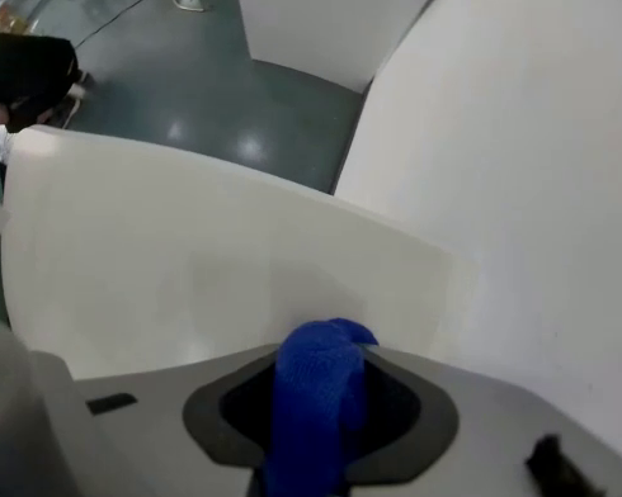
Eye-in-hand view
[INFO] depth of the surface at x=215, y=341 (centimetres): 10.2
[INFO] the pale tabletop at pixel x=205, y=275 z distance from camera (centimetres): 9.8
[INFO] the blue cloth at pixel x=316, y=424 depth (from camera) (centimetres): 5.8
